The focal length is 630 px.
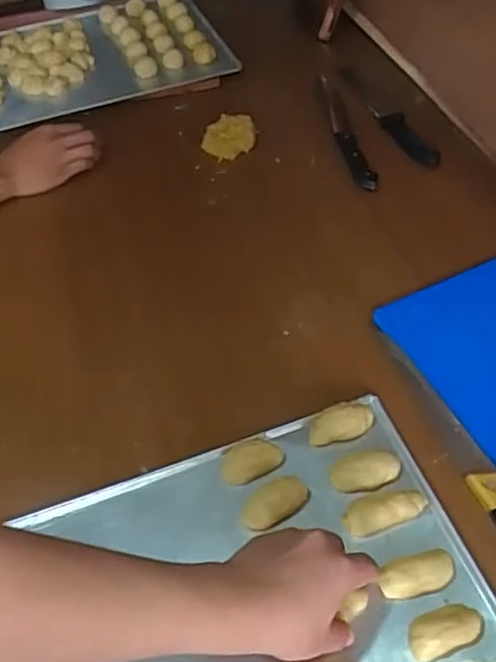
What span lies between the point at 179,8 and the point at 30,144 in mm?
432

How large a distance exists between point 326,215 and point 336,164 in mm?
109

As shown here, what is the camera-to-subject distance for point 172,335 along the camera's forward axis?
0.726 meters

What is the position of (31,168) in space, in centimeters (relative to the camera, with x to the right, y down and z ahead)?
(-29.2, -21.9, 83.3)

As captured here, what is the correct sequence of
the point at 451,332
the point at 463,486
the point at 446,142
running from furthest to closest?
the point at 446,142 > the point at 451,332 > the point at 463,486

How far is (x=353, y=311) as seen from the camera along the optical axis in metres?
0.717

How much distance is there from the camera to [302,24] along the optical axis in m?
1.116

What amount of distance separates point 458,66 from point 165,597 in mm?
795

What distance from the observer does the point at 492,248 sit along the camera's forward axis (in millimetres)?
794

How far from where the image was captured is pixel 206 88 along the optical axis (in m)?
0.978

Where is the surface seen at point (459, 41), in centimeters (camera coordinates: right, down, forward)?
(28.9, -39.7, 84.9)

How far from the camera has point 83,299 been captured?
76.5 centimetres

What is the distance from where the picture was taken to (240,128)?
0.885m

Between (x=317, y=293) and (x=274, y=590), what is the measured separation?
383 mm

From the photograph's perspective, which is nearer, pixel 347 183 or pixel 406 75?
pixel 347 183

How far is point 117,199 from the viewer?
848 millimetres

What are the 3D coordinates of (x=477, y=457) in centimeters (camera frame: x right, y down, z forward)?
(21.2, 11.5, 59.7)

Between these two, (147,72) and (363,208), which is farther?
(147,72)

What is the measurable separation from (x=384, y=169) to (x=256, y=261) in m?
0.238

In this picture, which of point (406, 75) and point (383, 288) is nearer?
point (383, 288)

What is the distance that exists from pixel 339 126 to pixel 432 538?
618 mm

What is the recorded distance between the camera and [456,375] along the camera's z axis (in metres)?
0.666

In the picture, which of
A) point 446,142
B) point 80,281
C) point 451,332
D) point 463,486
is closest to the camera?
point 463,486
